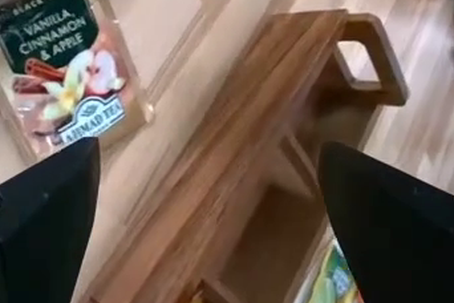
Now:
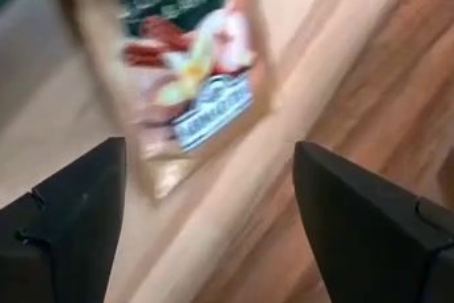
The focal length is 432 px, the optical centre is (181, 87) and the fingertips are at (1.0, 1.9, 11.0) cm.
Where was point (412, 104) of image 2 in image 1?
[258, 109]
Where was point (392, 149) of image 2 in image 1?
[238, 145]
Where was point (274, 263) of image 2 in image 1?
[155, 237]
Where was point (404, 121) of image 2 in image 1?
[251, 123]
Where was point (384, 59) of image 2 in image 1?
[245, 76]
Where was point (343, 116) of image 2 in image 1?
[214, 123]
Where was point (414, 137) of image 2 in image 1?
[255, 134]
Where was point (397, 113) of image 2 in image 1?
[249, 117]
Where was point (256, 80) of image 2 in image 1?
[127, 99]
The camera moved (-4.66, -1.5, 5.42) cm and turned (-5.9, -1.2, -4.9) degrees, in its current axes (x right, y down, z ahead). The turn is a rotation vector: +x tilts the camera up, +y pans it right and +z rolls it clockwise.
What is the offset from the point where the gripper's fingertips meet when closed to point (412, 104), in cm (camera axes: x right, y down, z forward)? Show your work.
Match in image 1: (258, 109)
Lens distortion: small
With the camera's turn undone = (258, 109) rotated by (5.9, 1.2, 4.9) degrees = (267, 71)
Disparity in x = 267 − 412 = -145 px
Pixels from centre = 267 − 181 = 86 px
Depth = (focal length × move right − pixels from centre × move ahead) ÷ disparity = (432 × (-4.66) − 86 × 5.42) ÷ (-145) = (-2013.12 − 466.12) ÷ (-145) = -2479.24 ÷ (-145) = 17.1 cm
Right of the camera = (x − centre x) × depth ÷ focal length = (412 − 181) × 17.1 ÷ 432 = 9.1 cm
Down from the camera = (y − centre y) × depth ÷ focal length = (104 − 87) × 17.1 ÷ 432 = 0.7 cm
From the fingertips = (right, down, depth) − fingertips = (9.1, 0.7, 17.1) − (1.0, 1.9, 11.0) = (8.1, -1.2, 6.1) cm
Between the fingers? no
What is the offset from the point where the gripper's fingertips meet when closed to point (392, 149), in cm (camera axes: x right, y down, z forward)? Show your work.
Match in image 1: (238, 145)
Lens distortion: small
With the camera's turn undone = (238, 145) rotated by (5.9, 1.2, 4.9) degrees = (243, 105)
Disparity in x = 243 − 392 = -149 px
Pixels from centre = 243 − 181 = 62 px
Depth = (focal length × move right − pixels from centre × move ahead) ÷ disparity = (432 × (-4.66) − 62 × 5.42) ÷ (-149) = (-2013.12 − 336.04) ÷ (-149) = -2349.16 ÷ (-149) = 15.8 cm
Right of the camera = (x − centre x) × depth ÷ focal length = (392 − 181) × 15.8 ÷ 432 = 7.7 cm
Down from the camera = (y − centre y) × depth ÷ focal length = (149 − 87) × 15.8 ÷ 432 = 2.3 cm
From the fingertips = (right, down, depth) − fingertips = (7.7, 2.3, 15.8) − (1.0, 1.9, 11.0) = (6.7, 0.4, 4.8) cm
Between the fingers? no
